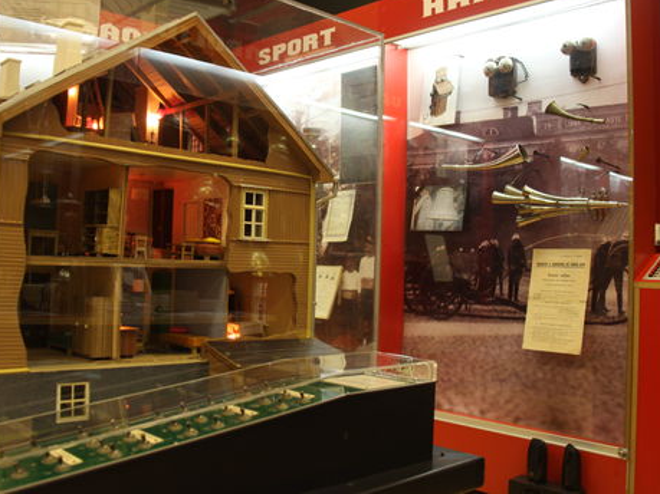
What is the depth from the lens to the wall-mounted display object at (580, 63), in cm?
355.3
